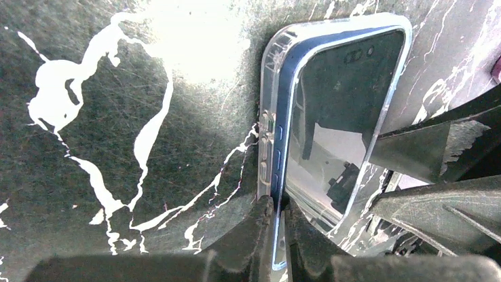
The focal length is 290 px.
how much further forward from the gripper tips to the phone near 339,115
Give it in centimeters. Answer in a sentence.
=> Ignoring sideways offset, the phone near 339,115 is ahead of the fingertips along the approach axis by 2.1 cm.
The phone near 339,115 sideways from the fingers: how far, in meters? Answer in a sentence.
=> The lateral shift required before the jaws line up with the phone near 339,115 is 0.028 m right.
